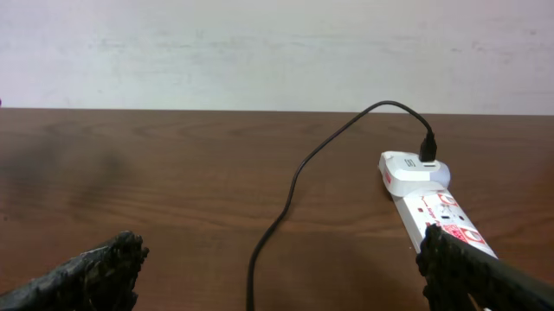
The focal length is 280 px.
Relative to the spot at pixel <115, 222>, the spot at pixel <232, 115> is further back by 26.6 centimetres.
In the depth comparison of the spot at pixel <160, 180> and the spot at pixel <231, 89>, the closer one is the spot at pixel <160, 180>.
The camera is separated from the spot at pixel <375, 146> by 47.3 centimetres.
The spot at pixel <389, 142> and the spot at pixel <325, 89> differ in depth, and the closer of them is the spot at pixel <389, 142>.
A straight line from the spot at pixel <115, 222> to the spot at pixel <325, 89> would be 45.0 centimetres long.
The straight-line distance between the spot at pixel <375, 146> and the spot at pixel <232, 115> is 30.1 centimetres.
